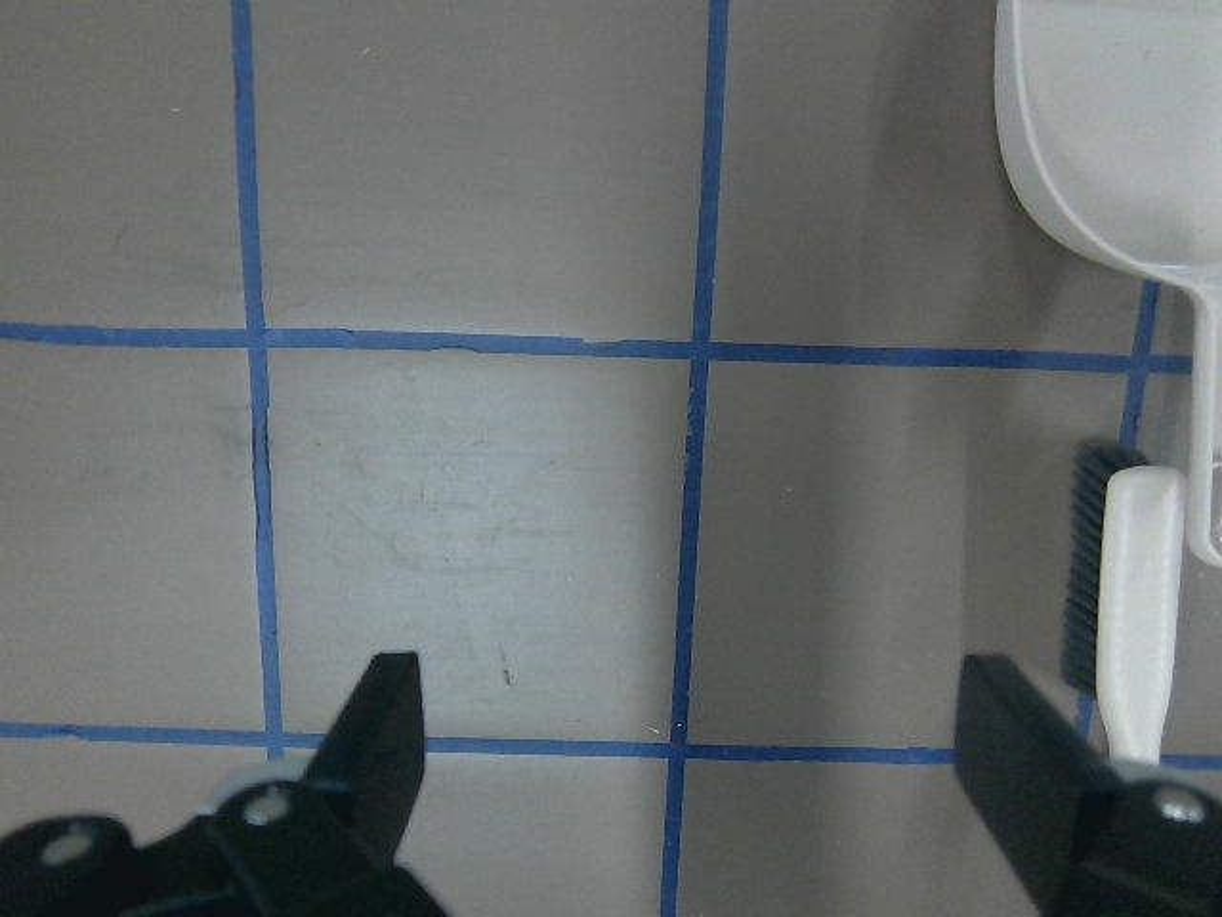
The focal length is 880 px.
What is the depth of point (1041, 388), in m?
0.483
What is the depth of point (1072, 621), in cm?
49.5
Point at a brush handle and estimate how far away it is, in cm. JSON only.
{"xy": [1142, 516], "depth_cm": 43.7}
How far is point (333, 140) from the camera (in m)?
0.439
